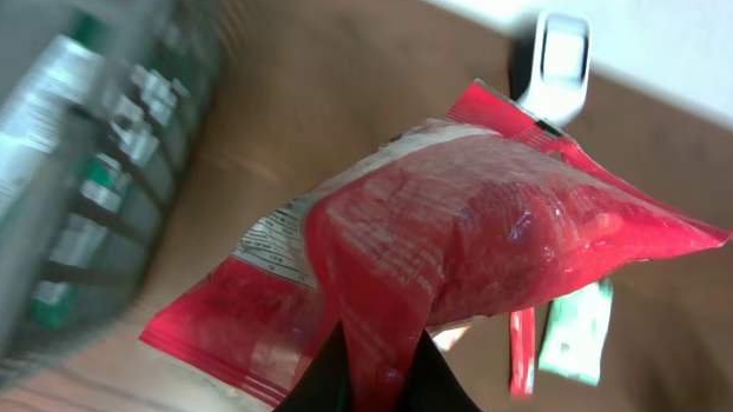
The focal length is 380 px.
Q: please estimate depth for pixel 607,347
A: 49.9cm
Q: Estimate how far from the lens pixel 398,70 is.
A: 52.9cm
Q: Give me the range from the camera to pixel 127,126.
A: 38.9cm
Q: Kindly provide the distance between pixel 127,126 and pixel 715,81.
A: 84.0cm
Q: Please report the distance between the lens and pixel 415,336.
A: 7.1cm
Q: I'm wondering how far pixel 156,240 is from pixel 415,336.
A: 40.9cm
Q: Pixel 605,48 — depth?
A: 59.0cm
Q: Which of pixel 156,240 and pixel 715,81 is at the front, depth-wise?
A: pixel 156,240
